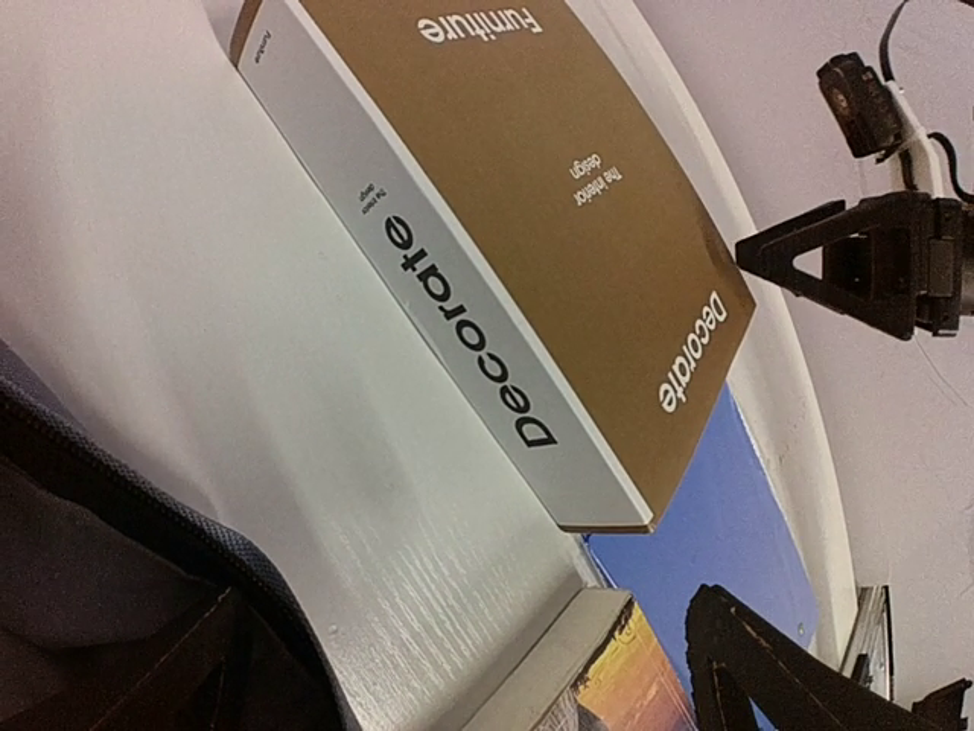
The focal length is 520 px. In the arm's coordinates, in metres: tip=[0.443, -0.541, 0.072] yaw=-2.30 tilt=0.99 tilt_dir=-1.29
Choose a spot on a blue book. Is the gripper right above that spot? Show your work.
Blue book: pixel (722, 533)
Where the gripper would land: (350, 588)
Error right in the picture ~ 0.198 m
Error up in the picture ~ 0.009 m
Picture right, in the arm's axes = (cos(yaw), sin(yaw)) = (cos(-2.30), sin(-2.30)) = (-0.666, -0.746)
Picture up, in the arm's axes = (-sin(yaw), cos(yaw)) = (0.746, -0.666)
Move = error right * picture right + error up * picture up = 0.198 * (-0.666, -0.746) + 0.009 * (0.746, -0.666) = (-0.125, -0.154) m
Goal = tip + move = (0.443, -0.541) + (-0.125, -0.154) = (0.318, -0.695) m
Length of the move = sqrt((-0.125)**2 + (-0.154)**2) = 0.198 m
Lined up (within 0.02 m)? 0.198 >= 0.02, so no
